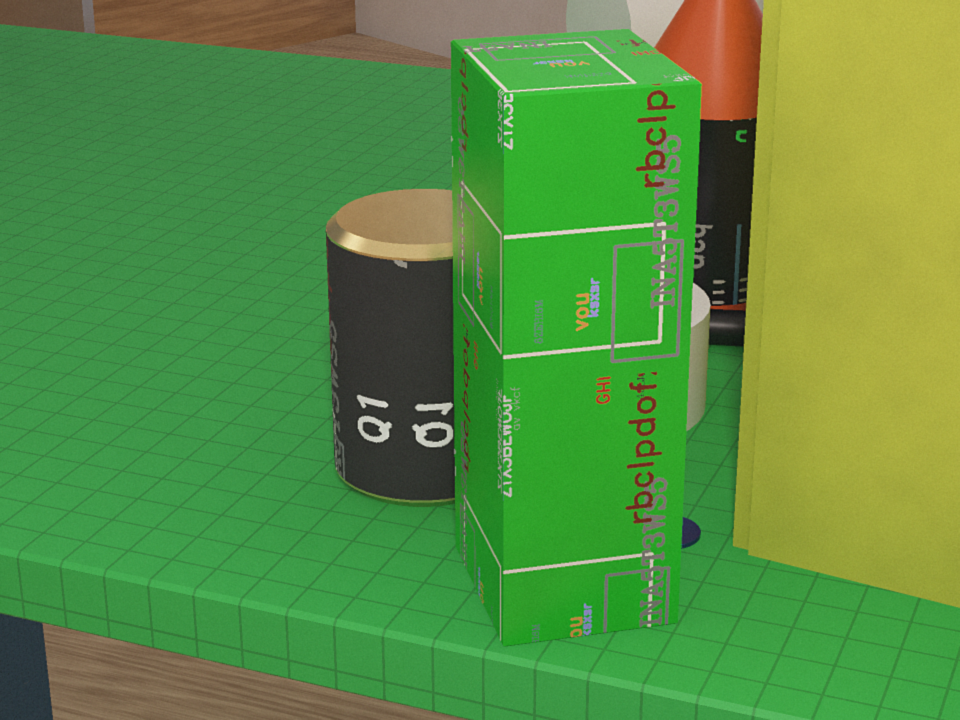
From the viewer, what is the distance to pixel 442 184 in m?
1.120

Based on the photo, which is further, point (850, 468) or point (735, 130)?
point (735, 130)

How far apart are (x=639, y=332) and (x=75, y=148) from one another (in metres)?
0.663

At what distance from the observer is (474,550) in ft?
2.233

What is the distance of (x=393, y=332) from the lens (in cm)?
71.3

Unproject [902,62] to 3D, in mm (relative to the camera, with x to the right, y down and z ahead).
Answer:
(137, -97, 613)

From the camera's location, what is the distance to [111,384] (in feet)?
2.805

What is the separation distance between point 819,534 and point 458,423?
0.138 metres

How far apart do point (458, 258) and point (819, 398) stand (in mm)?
138

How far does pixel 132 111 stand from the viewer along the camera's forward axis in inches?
49.84

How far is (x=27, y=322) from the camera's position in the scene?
0.923 meters

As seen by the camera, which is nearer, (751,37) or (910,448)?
(910,448)

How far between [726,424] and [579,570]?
0.620 feet

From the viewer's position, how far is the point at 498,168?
0.588 metres

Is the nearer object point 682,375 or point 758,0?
point 682,375

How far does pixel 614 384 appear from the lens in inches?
24.41

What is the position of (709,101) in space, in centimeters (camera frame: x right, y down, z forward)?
(10.5, -11.8, 86.1)

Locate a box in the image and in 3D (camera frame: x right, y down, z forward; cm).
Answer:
(572,327), at (3.0, -1.0, 60.8)
